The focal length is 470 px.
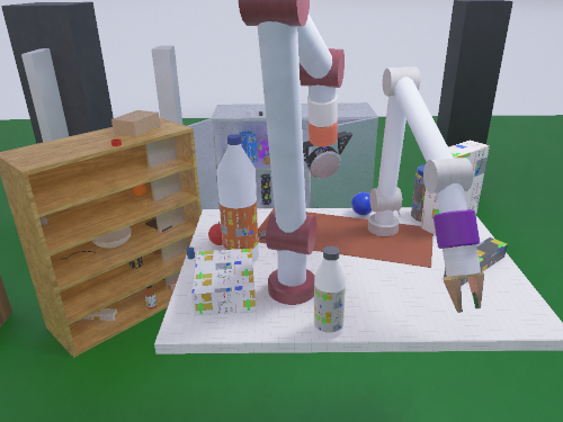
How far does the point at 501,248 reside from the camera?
1.13 meters

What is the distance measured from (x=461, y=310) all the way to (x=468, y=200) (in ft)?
1.76

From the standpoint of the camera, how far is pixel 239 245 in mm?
1117

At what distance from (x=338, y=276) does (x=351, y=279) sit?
241mm

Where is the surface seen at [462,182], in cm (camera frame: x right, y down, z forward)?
(32.8, -5.1, 84.8)

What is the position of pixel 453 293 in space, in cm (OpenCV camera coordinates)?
(30.3, 14.5, 82.5)

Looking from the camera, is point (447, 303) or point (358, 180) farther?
point (358, 180)

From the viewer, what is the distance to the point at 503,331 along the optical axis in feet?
3.00

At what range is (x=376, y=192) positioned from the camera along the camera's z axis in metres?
1.22

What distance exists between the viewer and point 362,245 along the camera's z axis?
47.87 inches

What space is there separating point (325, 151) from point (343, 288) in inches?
17.21

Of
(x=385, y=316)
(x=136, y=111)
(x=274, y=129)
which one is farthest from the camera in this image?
(x=136, y=111)

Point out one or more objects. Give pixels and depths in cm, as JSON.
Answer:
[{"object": "can", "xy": [323, 162], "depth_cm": 120.6}, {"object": "box", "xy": [223, 283], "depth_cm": 98.2}, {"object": "ball", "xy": [362, 204], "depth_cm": 133.1}, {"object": "bottle", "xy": [329, 295], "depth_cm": 86.1}]

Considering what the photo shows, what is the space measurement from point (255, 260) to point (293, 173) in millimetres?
362

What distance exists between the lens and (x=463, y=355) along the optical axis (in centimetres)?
207.6

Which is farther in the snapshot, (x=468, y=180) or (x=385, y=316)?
(x=385, y=316)

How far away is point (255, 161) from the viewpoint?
268.9 cm

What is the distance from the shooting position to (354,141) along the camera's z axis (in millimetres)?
2436
